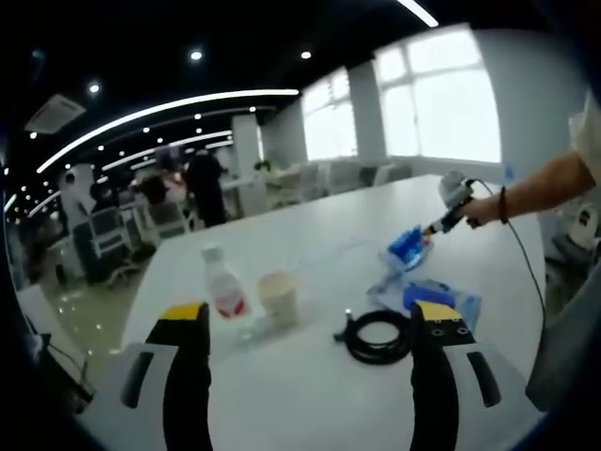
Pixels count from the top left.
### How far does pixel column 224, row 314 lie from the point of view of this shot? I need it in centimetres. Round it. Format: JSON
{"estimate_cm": 26}

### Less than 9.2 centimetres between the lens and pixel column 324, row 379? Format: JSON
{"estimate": false}

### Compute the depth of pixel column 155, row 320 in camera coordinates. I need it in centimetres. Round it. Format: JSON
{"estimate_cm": 31}

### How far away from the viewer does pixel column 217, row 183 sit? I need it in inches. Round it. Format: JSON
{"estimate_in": 93}

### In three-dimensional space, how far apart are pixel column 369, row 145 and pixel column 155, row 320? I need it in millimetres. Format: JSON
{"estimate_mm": 3317}

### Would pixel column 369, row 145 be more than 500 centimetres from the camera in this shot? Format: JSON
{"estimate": false}

